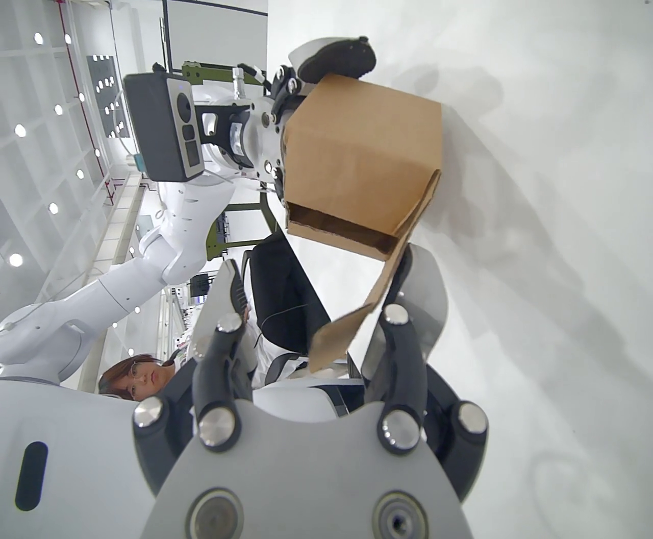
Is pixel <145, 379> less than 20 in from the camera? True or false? false
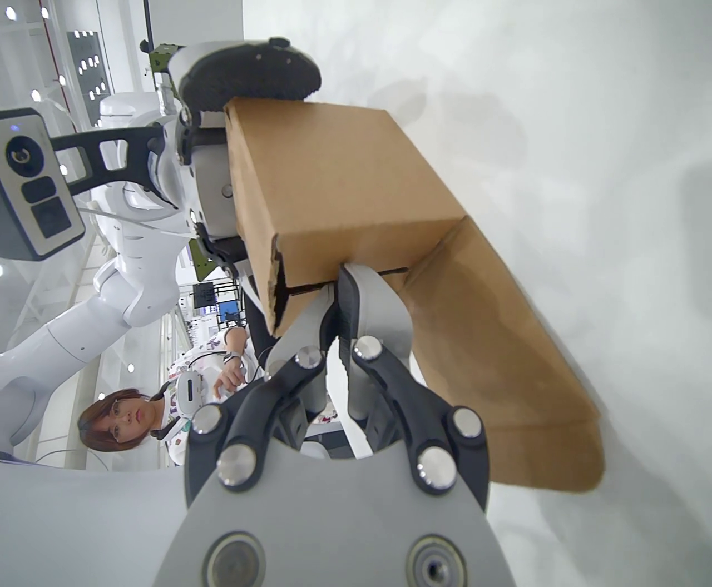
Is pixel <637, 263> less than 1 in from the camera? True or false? false
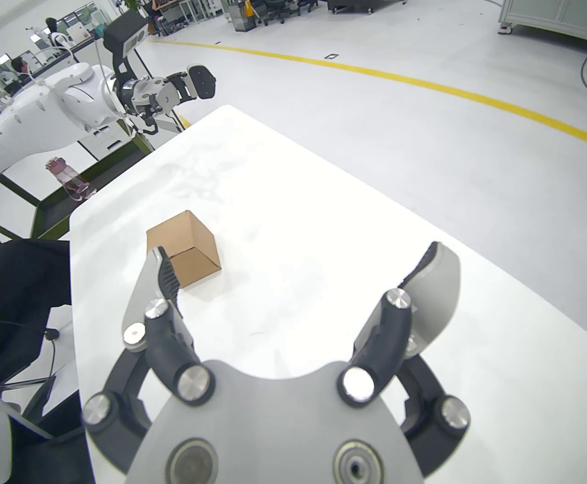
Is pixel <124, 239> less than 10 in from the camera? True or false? false
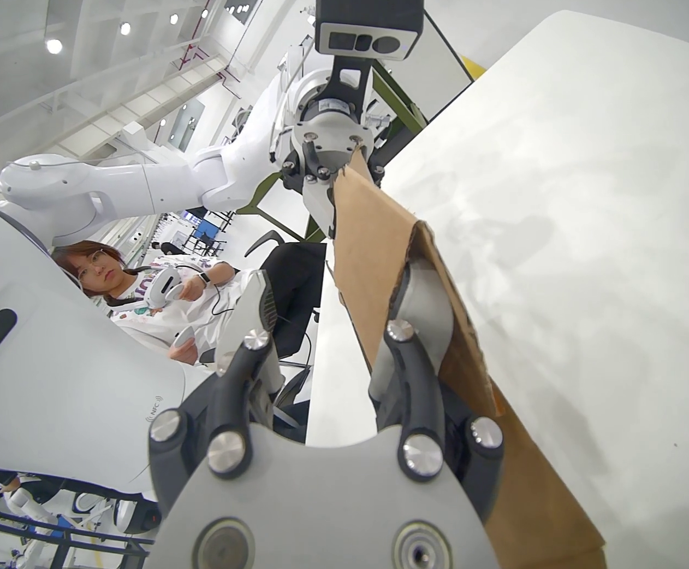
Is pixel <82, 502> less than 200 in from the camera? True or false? true
